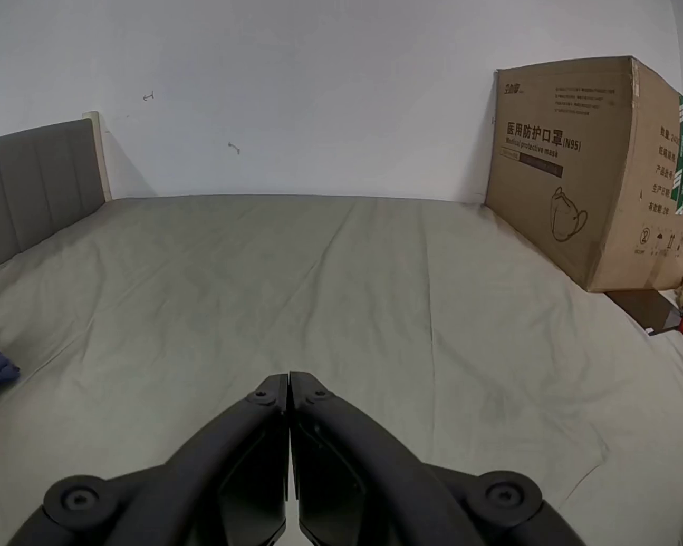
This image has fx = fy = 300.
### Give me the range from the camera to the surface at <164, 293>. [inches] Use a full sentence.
The distance between the lens and the surface at <164, 293> is 17.4 inches.

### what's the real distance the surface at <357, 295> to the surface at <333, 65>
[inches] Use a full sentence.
The direct distance between the surface at <357, 295> and the surface at <333, 65> works out to 30.1 inches.

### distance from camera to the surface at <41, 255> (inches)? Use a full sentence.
The depth of the surface at <41, 255> is 20.2 inches.

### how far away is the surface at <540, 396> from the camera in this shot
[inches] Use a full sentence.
From where the picture was taken, the surface at <540, 396> is about 12.1 inches away.

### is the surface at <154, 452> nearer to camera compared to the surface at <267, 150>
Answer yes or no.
Yes

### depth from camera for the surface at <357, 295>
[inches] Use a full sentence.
In camera coordinates, the surface at <357, 295> has a depth of 19.0 inches.

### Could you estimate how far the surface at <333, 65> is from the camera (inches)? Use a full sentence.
From the viewpoint of this photo, the surface at <333, 65> is 31.7 inches away.

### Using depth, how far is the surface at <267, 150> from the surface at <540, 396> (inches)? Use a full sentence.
Measured in 3D, the distance from the surface at <267, 150> to the surface at <540, 396> is 38.7 inches.

